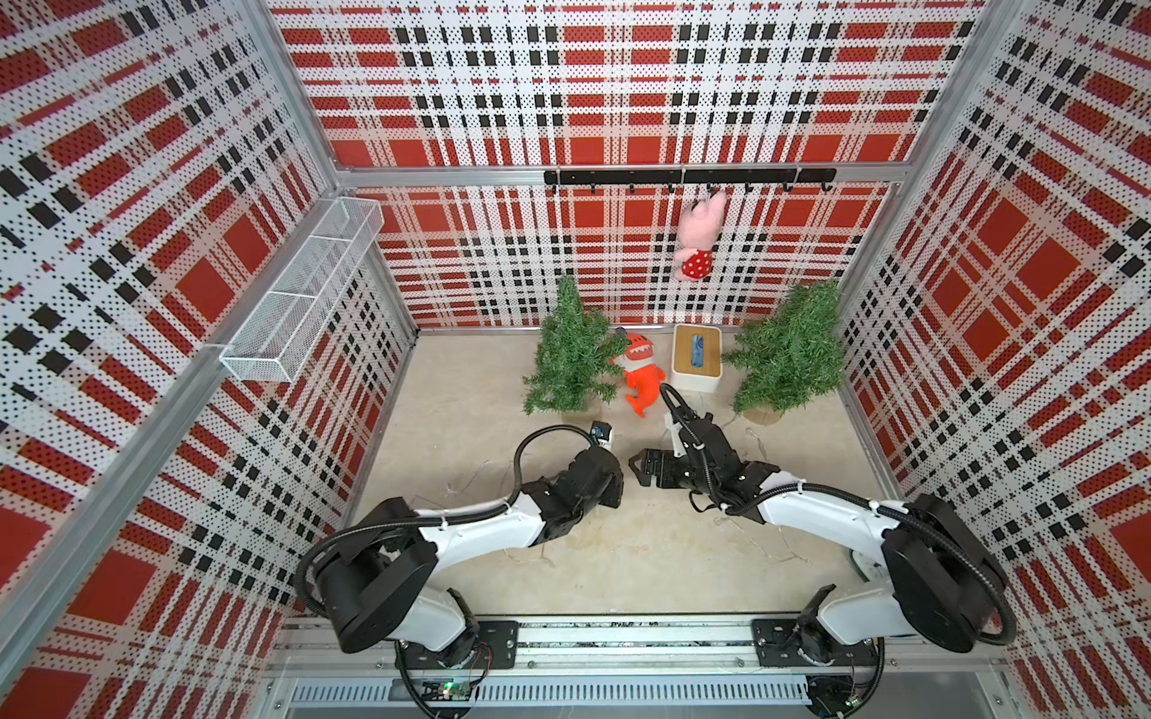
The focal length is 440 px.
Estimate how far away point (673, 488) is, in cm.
77.2
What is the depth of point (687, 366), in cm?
108.0
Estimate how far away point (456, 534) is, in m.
0.490
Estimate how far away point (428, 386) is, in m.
1.131
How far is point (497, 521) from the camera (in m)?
0.540
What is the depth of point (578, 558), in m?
0.848
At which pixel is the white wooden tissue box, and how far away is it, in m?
(697, 365), 1.089 m
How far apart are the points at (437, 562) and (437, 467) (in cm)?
59.1
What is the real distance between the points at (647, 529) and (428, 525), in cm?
51.4
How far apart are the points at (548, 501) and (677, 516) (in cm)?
35.5
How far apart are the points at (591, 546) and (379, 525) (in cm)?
50.1
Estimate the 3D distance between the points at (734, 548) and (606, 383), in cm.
41.0
